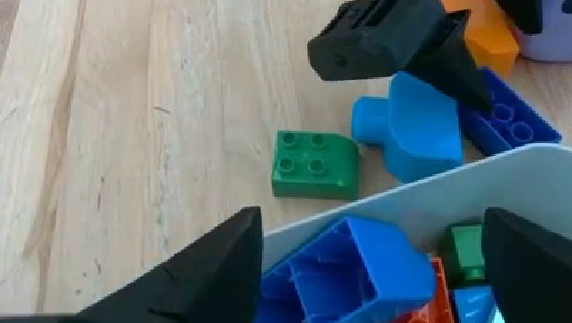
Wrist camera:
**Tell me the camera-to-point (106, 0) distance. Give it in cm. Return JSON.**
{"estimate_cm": 34.2}

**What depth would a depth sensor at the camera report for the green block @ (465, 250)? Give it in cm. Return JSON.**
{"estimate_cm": 20.2}

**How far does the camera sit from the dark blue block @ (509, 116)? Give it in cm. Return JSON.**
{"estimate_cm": 25.3}

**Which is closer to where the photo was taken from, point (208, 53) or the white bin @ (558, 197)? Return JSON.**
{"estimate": "white bin @ (558, 197)"}

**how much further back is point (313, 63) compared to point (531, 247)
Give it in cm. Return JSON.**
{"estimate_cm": 13.4}

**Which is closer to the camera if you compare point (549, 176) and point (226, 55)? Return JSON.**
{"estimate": "point (549, 176)"}

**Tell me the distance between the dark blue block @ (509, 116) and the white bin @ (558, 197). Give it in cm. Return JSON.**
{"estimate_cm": 7.7}

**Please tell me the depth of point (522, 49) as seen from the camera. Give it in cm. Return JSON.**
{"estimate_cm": 29.2}

